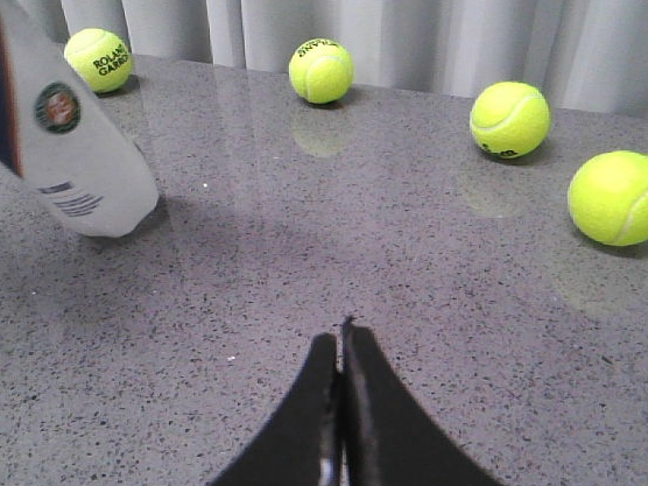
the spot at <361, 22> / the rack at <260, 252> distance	can't see any rack
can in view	1
